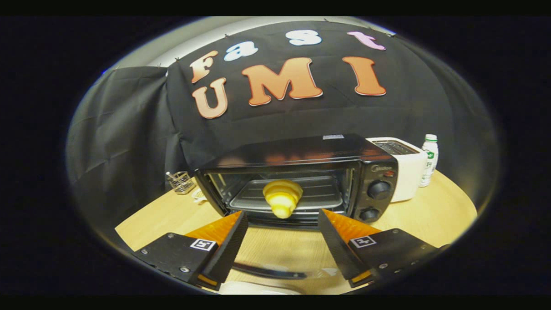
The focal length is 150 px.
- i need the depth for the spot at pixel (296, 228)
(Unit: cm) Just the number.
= 24.7
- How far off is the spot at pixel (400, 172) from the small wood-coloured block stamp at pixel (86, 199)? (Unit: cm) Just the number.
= Not in this picture
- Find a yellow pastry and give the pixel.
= (282, 198)
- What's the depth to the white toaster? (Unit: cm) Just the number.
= 20.7
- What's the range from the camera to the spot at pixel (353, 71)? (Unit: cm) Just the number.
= 59.9
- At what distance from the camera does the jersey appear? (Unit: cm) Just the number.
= Not in this picture
